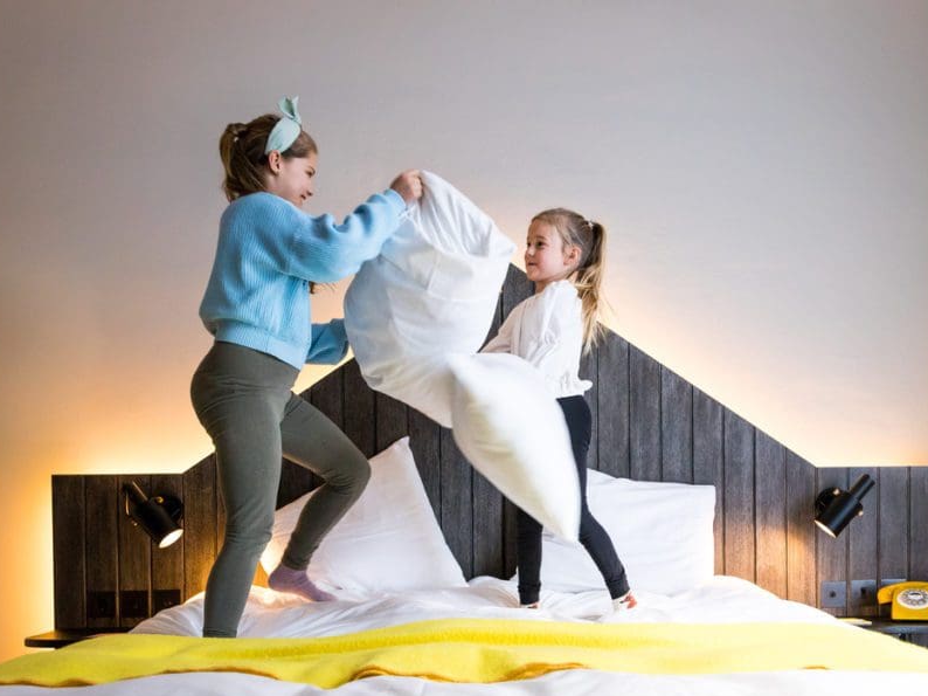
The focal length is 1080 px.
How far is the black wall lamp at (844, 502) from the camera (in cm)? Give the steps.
Edge pixels: (817, 527), (870, 474)
Actual size ≈ 21.6 cm
Size in pixels = √((870 − 817)² + (527 − 474)²) = 75 px
Depth = focal length × actual size ÷ size in pixels = 1080 × 21.6 ÷ 75 = 311.0 cm
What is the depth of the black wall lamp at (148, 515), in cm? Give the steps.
Edge pixels: (125, 482), (181, 538)
Actual size ≈ 22.4 cm
Size in pixels = √((181 − 125)² + (538 − 482)²) = 79 px
Depth = focal length × actual size ÷ size in pixels = 1080 × 22.4 ÷ 79 = 306.2 cm
